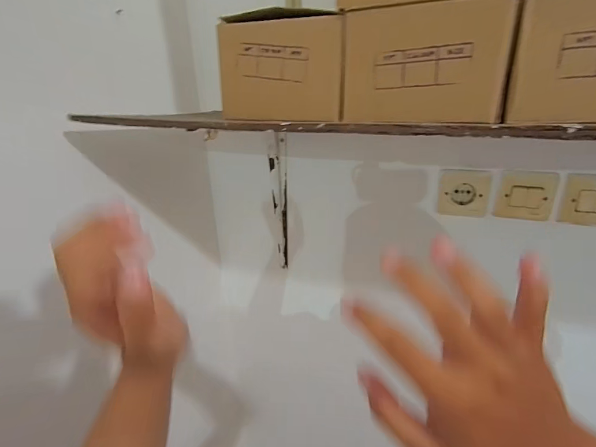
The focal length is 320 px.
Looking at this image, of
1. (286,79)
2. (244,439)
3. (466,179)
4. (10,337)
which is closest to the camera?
(286,79)

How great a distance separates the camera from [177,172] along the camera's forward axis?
0.69 metres

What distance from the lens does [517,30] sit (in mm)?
255

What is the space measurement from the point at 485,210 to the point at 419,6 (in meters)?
0.38

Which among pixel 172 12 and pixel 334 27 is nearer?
pixel 334 27

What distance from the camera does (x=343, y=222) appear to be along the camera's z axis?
2.150ft

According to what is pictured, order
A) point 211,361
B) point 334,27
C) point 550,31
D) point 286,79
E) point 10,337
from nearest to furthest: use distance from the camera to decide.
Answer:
1. point 550,31
2. point 334,27
3. point 286,79
4. point 10,337
5. point 211,361

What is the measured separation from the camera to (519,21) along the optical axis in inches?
9.93

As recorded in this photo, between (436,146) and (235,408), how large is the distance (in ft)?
2.73

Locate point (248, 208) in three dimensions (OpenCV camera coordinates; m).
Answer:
(-0.126, -0.039, 0.818)

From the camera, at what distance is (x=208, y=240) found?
783mm

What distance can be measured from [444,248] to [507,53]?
378 millimetres

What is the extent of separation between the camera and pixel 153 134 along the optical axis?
618 millimetres

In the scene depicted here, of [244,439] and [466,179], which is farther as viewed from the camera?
[244,439]

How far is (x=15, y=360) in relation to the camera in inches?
16.20

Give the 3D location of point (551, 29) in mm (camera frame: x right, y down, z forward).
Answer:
(193, -148, 247)

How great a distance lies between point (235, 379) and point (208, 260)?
0.35m

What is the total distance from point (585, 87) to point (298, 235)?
0.53 meters

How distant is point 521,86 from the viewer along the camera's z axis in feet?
0.87

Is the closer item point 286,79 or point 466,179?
point 286,79

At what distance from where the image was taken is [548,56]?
251mm

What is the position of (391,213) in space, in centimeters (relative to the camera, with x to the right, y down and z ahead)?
(17.6, -1.8, 60.8)

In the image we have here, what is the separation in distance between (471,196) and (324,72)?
37.0cm
